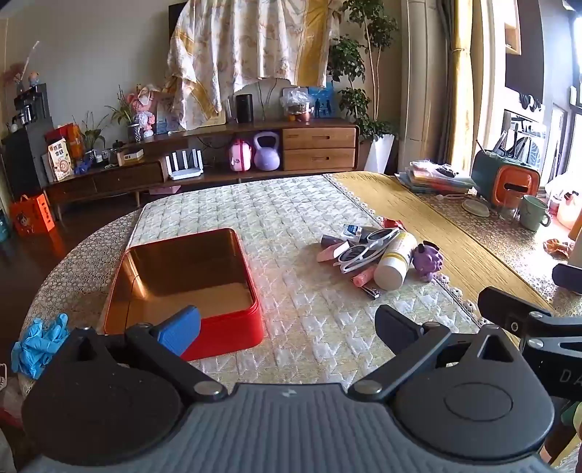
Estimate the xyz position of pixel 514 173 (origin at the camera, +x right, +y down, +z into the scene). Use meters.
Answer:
(0.611, -0.188, 0.528)

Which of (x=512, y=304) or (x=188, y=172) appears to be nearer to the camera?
(x=512, y=304)

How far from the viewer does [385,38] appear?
1.41 meters

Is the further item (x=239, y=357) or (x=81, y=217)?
(x=81, y=217)

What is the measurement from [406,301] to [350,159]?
1.62 metres

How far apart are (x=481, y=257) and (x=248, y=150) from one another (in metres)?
1.59

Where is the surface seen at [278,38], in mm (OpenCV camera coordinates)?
(-61, -1382, 1461)

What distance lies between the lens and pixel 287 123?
171.3cm

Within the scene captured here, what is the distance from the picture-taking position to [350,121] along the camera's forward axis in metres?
1.84

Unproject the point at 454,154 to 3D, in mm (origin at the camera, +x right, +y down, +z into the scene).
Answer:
(1119, -591, 1516)

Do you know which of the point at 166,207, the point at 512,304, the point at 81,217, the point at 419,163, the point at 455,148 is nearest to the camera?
the point at 512,304

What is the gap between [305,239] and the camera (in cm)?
50.3

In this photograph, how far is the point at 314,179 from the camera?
761 mm

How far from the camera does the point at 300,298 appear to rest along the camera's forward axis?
1.226 feet

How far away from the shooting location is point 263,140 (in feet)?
5.77

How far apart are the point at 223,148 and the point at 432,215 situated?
1747mm

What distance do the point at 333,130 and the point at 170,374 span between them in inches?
72.27

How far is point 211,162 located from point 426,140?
5.299 feet

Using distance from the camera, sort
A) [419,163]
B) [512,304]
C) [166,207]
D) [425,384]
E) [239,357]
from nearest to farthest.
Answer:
[425,384]
[512,304]
[239,357]
[166,207]
[419,163]

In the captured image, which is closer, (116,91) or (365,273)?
(365,273)

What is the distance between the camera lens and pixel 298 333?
32.2 cm

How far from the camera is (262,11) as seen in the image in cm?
134.9

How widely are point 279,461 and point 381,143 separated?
2000 millimetres
